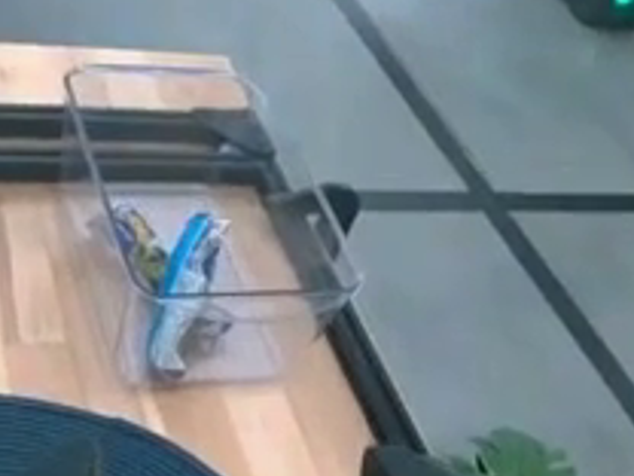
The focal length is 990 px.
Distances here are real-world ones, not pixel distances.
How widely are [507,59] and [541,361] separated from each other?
4.213 feet

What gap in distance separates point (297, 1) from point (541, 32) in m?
0.843

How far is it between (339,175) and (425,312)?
0.446 metres

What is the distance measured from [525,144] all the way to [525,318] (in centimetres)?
72.0

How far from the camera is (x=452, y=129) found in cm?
272.5

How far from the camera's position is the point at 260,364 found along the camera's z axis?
668 mm

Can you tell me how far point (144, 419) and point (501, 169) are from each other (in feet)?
6.989

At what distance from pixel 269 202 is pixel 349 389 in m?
0.191

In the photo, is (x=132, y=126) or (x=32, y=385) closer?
(x=32, y=385)

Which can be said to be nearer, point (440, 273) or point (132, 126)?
point (132, 126)

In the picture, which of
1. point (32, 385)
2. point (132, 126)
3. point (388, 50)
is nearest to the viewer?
point (32, 385)

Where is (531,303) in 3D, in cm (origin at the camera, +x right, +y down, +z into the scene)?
(45.5, 14.9, 225.8)

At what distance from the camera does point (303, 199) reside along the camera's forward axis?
797 mm

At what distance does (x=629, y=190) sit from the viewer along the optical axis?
109.57 inches

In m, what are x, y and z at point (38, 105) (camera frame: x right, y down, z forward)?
(-0.230, -0.110, 0.796)

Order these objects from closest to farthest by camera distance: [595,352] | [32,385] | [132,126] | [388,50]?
1. [32,385]
2. [132,126]
3. [595,352]
4. [388,50]

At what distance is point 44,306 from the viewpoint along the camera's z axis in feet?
2.173

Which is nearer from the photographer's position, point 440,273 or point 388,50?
point 440,273

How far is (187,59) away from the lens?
3.135 ft

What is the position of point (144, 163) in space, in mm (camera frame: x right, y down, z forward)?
(-141, -60, 794)

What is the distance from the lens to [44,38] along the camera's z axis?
2423 millimetres

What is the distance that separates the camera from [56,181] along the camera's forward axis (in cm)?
76.5

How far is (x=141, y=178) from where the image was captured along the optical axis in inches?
31.09
